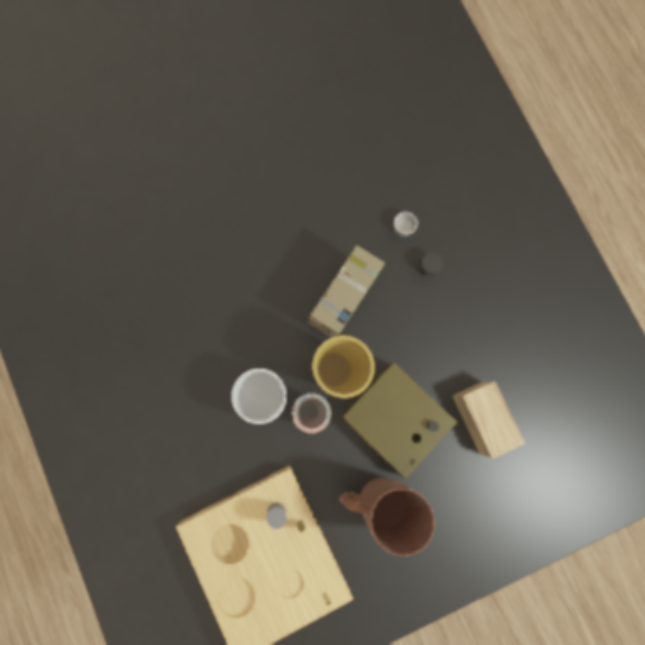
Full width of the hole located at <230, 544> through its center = 4.9 centimetres
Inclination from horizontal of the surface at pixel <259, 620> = 1 degree
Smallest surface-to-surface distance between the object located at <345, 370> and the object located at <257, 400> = 4.3 centimetres
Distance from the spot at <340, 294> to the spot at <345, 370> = 11.4 centimetres
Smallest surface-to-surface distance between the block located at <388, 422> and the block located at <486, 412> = 2.0 centimetres
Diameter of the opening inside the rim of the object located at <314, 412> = 4.0 centimetres
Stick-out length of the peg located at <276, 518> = 3.3 centimetres
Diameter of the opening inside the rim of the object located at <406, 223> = 3.0 centimetres
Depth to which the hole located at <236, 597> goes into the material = 0.7 centimetres
